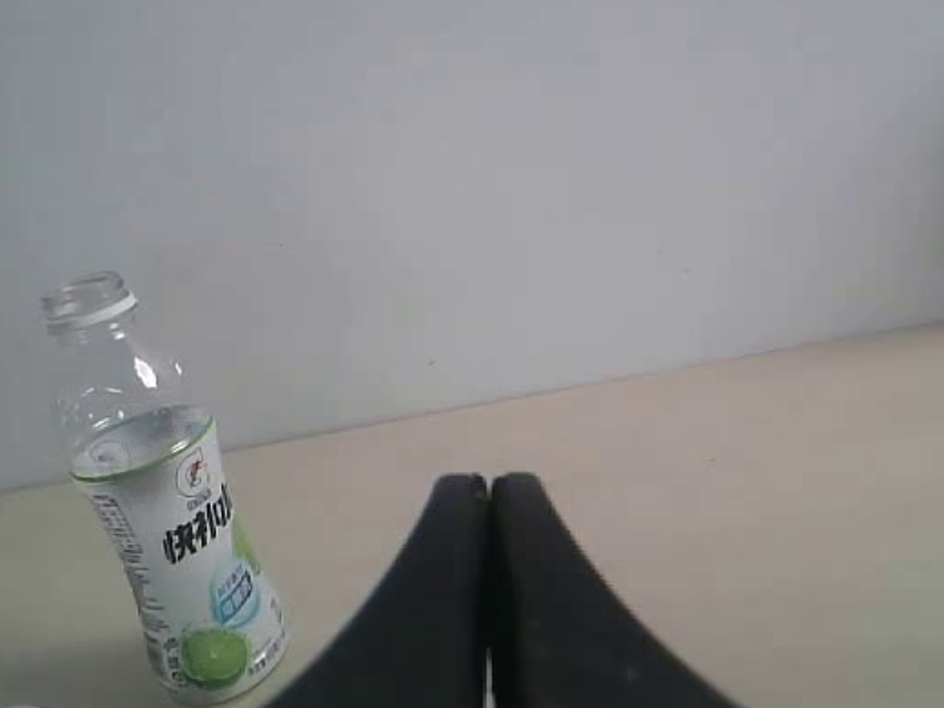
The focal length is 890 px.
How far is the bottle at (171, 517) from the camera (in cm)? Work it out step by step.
Physical span ≈ 22.7 cm
Opposite edges: (72, 281), (245, 691)
Span in the image = √((245 − 72)² + (691 − 281)²) = 445 px
Distance = focal length × physical span ÷ span in the image = 890 × 22.7 ÷ 445 = 45.4 cm
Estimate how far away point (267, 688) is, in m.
0.471
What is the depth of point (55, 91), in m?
0.672
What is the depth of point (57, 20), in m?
0.653
